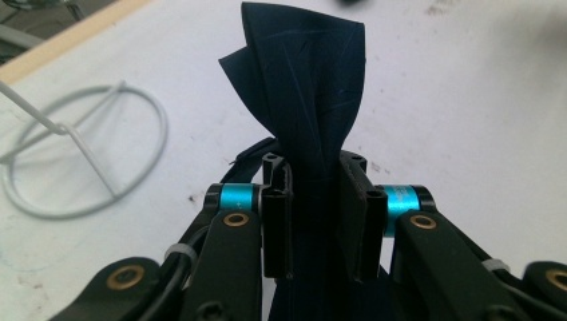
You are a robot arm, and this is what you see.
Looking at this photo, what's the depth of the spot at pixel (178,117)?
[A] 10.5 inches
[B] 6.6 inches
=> A
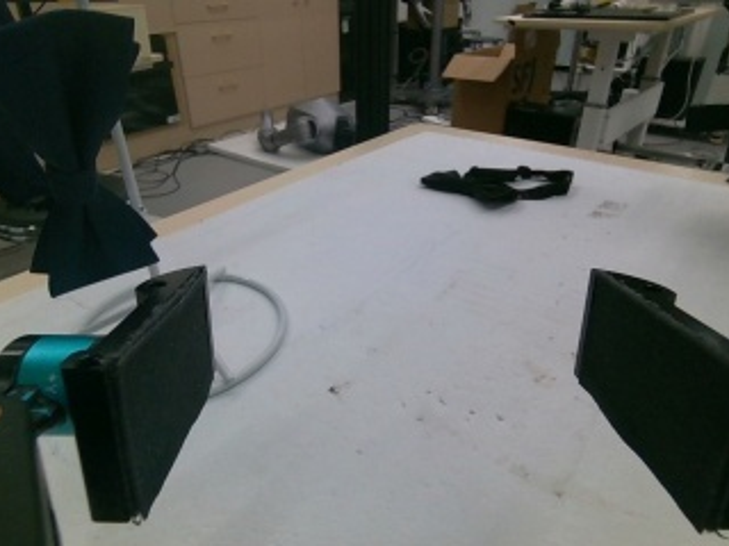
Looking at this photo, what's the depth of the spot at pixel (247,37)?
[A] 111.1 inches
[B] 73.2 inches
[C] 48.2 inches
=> A
